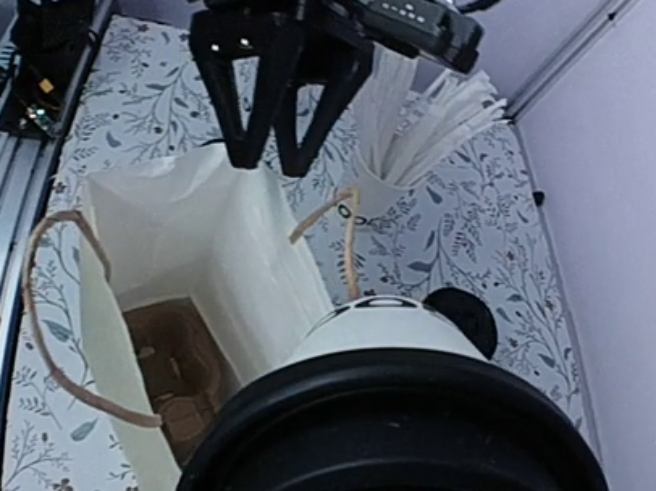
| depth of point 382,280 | 66.3 cm |
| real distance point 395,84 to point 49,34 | 37.5 cm |
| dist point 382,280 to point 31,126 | 46.0 cm |
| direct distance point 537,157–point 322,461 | 94.1 cm |
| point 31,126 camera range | 57.2 cm |
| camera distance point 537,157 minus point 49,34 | 40.6 cm |
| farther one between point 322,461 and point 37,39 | Point 37,39 |
